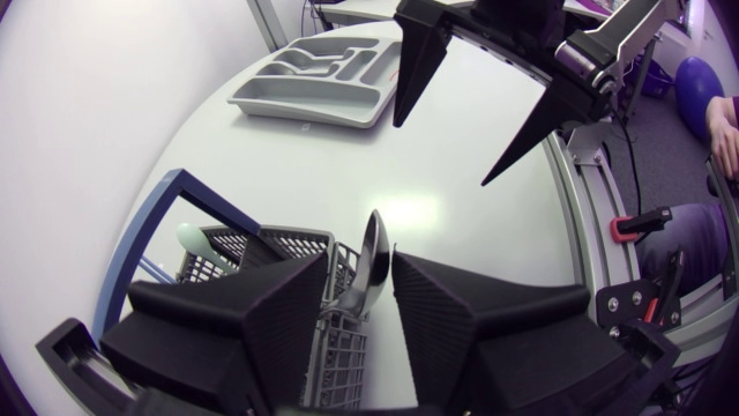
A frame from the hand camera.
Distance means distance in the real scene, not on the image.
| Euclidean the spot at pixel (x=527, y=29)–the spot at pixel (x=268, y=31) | 34.4 in |
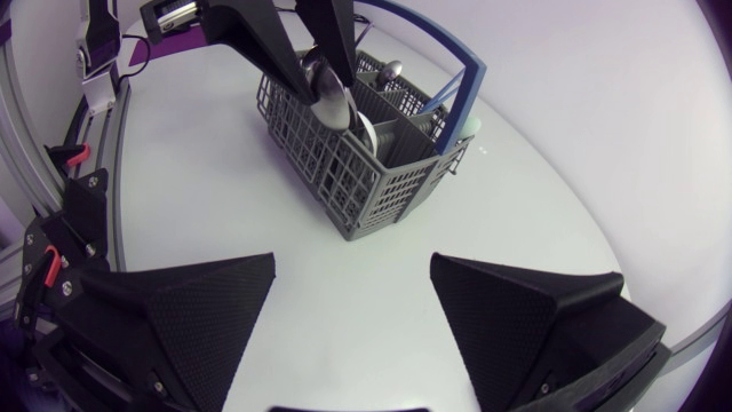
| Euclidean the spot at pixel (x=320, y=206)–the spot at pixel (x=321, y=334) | 5.7 in |
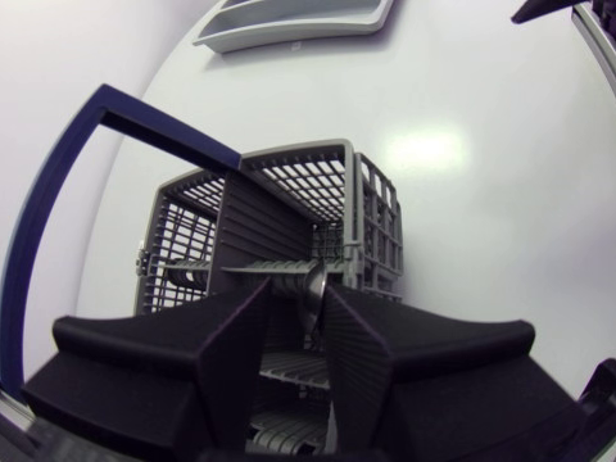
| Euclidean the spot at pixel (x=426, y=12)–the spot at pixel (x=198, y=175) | 13.2 in |
